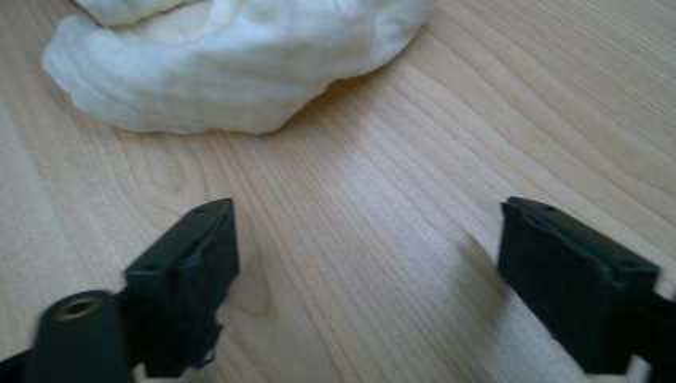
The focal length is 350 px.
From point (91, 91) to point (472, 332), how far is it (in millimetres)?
136

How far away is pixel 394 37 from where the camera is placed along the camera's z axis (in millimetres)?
118

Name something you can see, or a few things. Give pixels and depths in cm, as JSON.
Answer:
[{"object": "cloth", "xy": [239, 72], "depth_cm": 10.1}]

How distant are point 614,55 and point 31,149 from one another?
0.227 metres

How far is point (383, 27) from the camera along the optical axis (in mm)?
112

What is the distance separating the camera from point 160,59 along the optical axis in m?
0.094

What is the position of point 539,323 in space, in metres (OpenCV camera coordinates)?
(0.057, 0.037, 0.097)

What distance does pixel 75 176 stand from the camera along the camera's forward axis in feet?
0.371

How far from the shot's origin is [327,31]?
9.9 cm

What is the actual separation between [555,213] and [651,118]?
94mm

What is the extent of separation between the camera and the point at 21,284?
97 millimetres

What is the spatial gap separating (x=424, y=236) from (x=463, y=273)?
0.050ft

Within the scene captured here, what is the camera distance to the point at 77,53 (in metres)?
0.108

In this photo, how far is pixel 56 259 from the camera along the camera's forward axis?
3.97 inches

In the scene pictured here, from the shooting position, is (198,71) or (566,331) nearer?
(566,331)

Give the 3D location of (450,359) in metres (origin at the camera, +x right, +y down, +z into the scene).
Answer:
(0.030, 0.045, 0.092)

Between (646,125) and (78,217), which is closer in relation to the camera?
(78,217)

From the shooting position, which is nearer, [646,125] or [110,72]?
[110,72]
